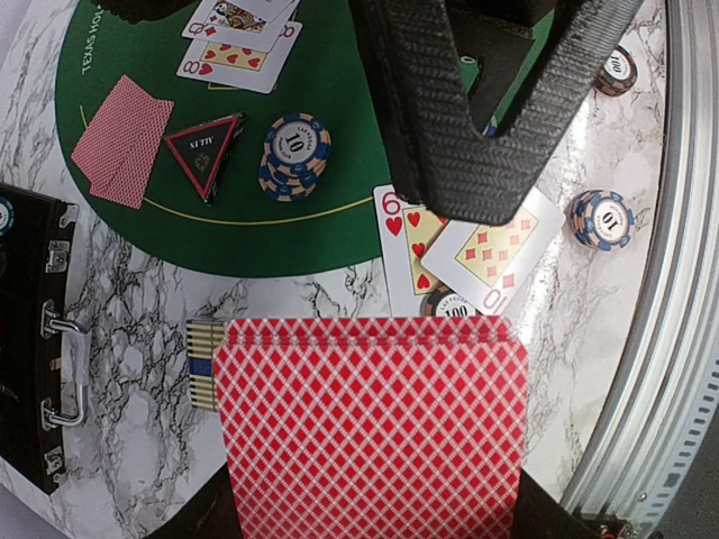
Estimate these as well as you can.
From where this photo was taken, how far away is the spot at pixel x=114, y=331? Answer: 263 mm
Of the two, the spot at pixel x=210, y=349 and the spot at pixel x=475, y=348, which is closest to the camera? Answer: the spot at pixel x=475, y=348
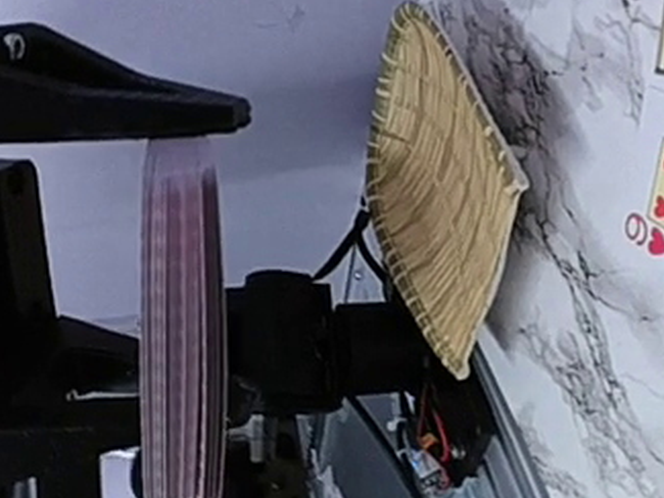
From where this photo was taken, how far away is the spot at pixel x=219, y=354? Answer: 110 mm
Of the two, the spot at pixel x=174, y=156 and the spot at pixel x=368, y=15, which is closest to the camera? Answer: the spot at pixel x=174, y=156
